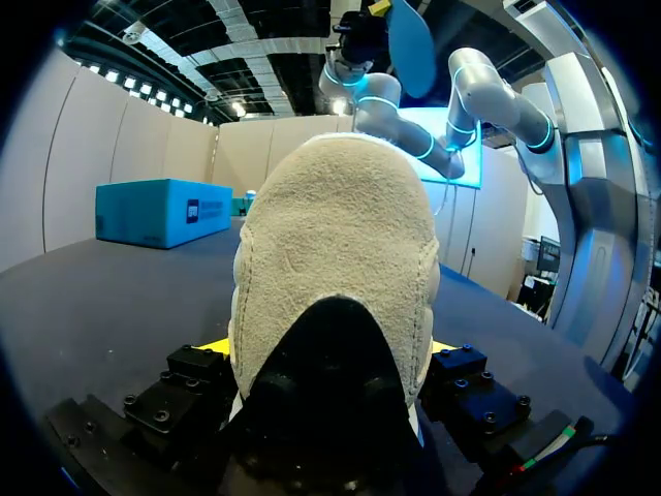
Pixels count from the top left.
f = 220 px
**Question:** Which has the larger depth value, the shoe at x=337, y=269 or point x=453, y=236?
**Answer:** Point x=453, y=236

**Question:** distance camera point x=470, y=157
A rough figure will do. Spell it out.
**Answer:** One thousand two hundred forty-four millimetres

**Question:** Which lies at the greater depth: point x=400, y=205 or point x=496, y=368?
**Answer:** Point x=496, y=368

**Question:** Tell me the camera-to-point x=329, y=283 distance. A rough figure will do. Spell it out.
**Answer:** Seventy-five millimetres

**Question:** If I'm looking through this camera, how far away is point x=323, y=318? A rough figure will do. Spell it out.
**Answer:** Sixty-six millimetres

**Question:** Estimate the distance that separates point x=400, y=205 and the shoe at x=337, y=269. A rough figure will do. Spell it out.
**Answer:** Thirty-five millimetres

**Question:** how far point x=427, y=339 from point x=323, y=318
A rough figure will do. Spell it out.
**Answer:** Forty-four millimetres

